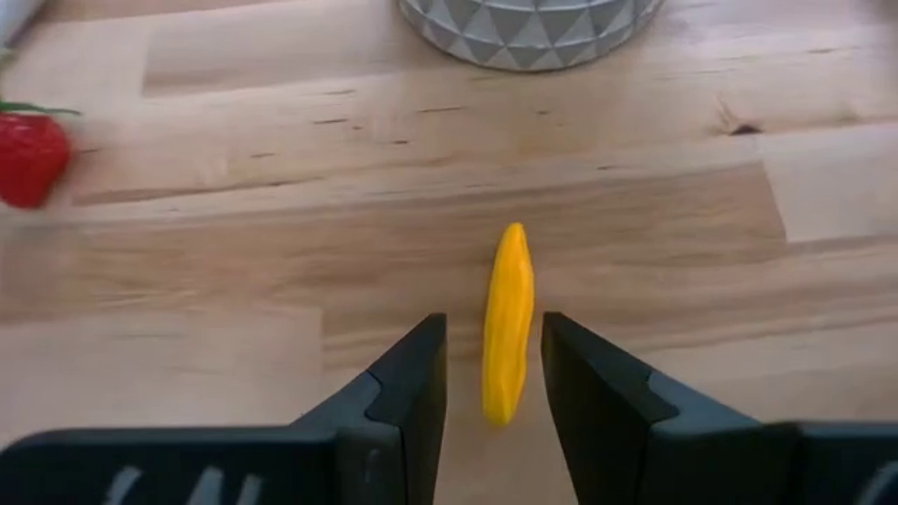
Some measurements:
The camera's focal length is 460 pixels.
If a tag for the gripper must sit beside it facing away from the strawberry at (35,149), should it go on the gripper's left or right side?
a: right
b: left
a: right

For a person standing opposite the camera and facing it, which side of the strawberry at (35,149) is the yellow banana at (510,303) on from their point of view, right or left?
a: right
b: left
b: left

